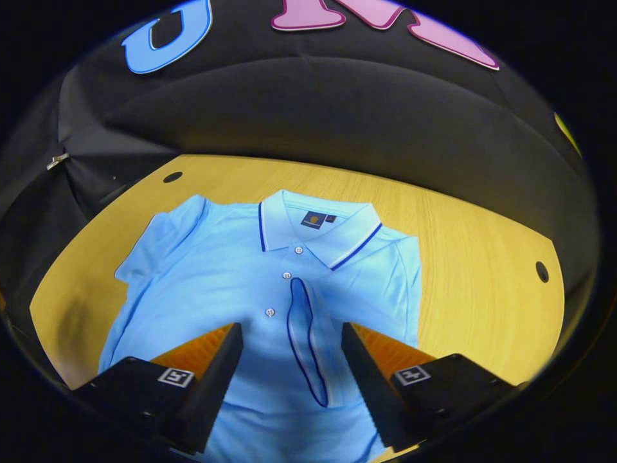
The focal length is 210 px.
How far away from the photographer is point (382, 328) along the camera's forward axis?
0.587 feet

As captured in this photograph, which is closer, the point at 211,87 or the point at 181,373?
the point at 181,373

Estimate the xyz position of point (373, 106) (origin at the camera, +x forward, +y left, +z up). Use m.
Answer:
(0.256, -0.107, 0.221)

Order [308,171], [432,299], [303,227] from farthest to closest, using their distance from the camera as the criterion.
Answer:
[308,171], [303,227], [432,299]

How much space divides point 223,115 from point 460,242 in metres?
0.526

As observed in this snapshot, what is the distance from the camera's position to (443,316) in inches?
7.16

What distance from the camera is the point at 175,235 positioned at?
25.7cm

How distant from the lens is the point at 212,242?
0.261 m

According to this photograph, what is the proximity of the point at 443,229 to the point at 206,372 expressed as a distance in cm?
35.0

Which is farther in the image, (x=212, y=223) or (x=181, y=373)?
(x=212, y=223)

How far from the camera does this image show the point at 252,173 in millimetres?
402

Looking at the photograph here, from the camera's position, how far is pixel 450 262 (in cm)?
23.7

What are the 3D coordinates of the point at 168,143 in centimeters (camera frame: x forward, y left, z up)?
(44.7, 40.1, 30.0)

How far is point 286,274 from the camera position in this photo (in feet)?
0.740

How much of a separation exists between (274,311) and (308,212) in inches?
6.63

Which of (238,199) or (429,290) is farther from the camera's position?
(238,199)

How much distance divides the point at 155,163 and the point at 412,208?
72.2 cm

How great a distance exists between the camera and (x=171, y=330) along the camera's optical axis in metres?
0.160

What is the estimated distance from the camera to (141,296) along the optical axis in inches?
7.24

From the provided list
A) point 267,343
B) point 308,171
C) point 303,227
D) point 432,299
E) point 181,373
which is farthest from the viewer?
point 308,171

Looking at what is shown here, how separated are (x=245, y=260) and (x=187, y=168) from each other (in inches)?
15.43

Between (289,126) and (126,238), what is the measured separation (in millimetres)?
391

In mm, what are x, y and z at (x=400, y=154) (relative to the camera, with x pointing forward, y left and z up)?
(321, -168, 155)
